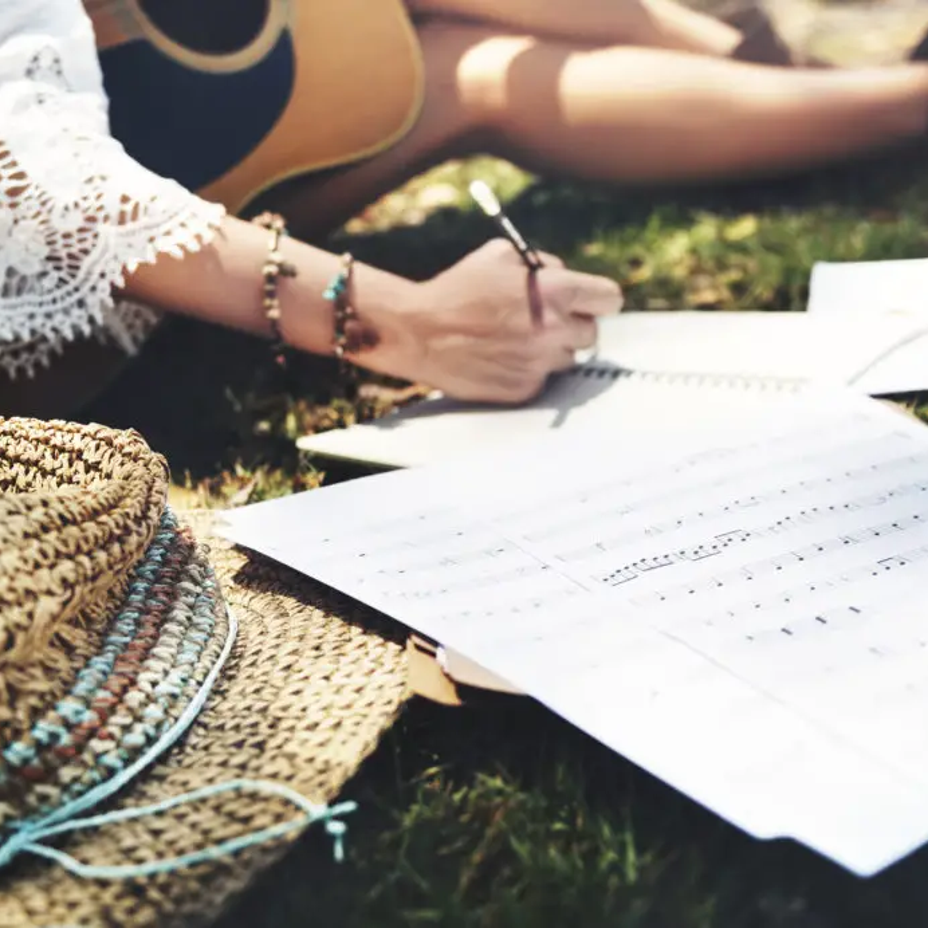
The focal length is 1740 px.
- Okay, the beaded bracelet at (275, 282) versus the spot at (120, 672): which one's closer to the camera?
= spot at (120, 672)
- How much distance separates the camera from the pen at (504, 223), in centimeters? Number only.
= 78.2
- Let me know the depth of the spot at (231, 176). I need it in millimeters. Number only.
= 878
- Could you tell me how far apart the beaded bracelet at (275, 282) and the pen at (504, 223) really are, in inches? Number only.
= 4.2
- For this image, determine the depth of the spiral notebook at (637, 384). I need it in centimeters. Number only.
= 78.2
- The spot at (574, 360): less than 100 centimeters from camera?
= yes
